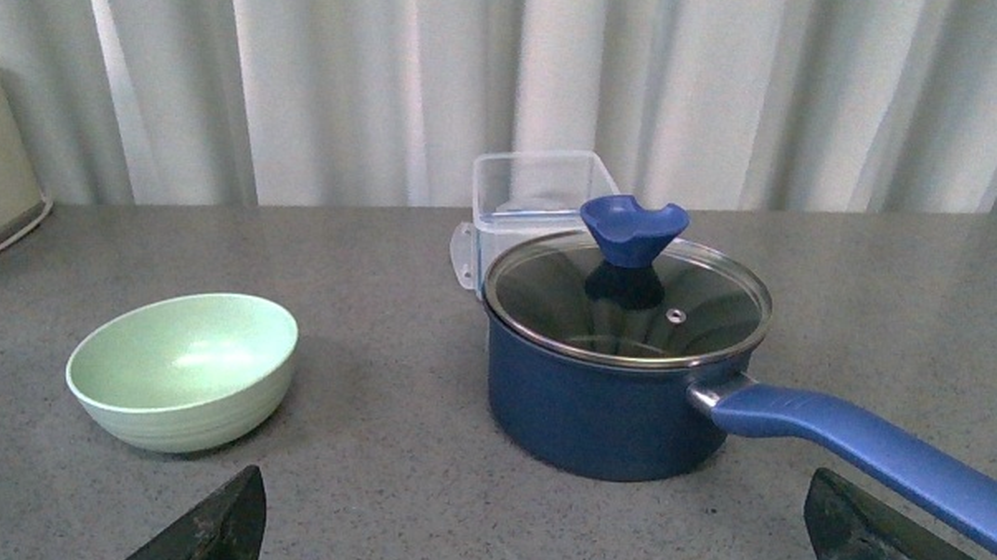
- Relative to my fingertips, how far to the side is the green bowl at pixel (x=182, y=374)?
(1) left: 20.9cm
(2) right: 20.9cm
- (1)
- Tell the distance of the fingers tips to the pot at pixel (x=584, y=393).
(1) 25.8cm
(2) 43.6cm
- (1)
- How far ahead along the tool axis is the green bowl from the TCP?
(1) 30.7cm
(2) 61.9cm
(3) 15.2cm
- (1)
